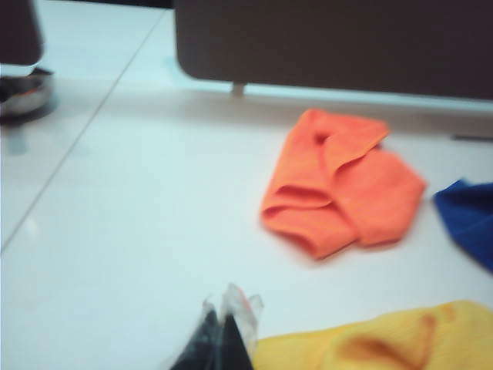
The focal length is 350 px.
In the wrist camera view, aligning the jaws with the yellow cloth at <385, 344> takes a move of 8.6 cm right and 10.2 cm down.
